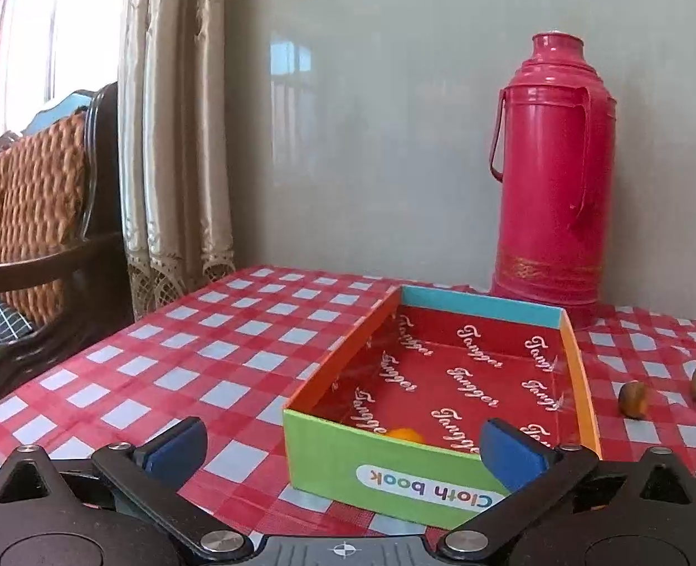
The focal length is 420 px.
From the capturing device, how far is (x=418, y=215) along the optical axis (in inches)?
25.17

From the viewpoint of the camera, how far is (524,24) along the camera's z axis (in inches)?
19.64

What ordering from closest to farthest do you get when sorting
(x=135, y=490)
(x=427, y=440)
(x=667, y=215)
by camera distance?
1. (x=135, y=490)
2. (x=427, y=440)
3. (x=667, y=215)

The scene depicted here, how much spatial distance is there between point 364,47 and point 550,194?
0.39 metres

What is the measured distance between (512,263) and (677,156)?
341mm

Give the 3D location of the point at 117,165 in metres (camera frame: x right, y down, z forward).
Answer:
(-0.452, -0.241, 0.714)

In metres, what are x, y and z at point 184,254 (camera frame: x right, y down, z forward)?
(-0.284, -0.054, 0.688)

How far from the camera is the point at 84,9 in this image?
3.008ft

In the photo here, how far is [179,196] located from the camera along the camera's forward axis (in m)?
0.66

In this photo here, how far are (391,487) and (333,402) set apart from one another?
0.09 m

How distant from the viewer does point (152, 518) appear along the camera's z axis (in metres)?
0.06

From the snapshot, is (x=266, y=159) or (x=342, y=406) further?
(x=266, y=159)

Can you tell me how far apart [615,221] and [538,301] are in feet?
0.72

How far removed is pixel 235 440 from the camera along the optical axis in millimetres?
266

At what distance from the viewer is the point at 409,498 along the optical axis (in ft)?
0.62

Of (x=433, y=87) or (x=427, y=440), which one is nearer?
(x=427, y=440)

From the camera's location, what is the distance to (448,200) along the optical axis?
0.61 m

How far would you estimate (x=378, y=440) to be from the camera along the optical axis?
185 millimetres

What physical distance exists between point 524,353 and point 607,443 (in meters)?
0.14

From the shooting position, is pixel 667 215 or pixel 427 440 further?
pixel 667 215

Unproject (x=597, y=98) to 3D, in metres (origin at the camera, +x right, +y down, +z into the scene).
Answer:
(0.251, -0.193, 0.337)

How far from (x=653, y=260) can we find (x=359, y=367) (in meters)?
0.50

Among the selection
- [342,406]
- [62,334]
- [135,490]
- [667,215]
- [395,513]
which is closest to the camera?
[135,490]
